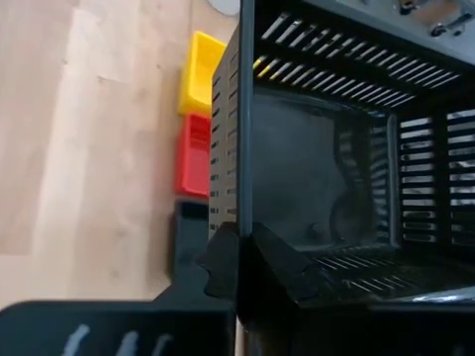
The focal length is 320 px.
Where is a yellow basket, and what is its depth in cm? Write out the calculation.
Pixel: (208, 47)
Endpoints: (192, 112), (209, 35)
Size in pixels = sqrt((209 - 192)**2 + (112 - 35)**2) = 79 px
Physical size ~ 11.9 cm
Distance from the camera = focal length * physical size / size in pixels = 320 * 11.9 / 79 = 48.2 cm
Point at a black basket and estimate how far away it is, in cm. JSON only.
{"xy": [357, 139], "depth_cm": 21.7}
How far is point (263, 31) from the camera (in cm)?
14.9
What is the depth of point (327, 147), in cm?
20.7
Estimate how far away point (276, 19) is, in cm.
14.3
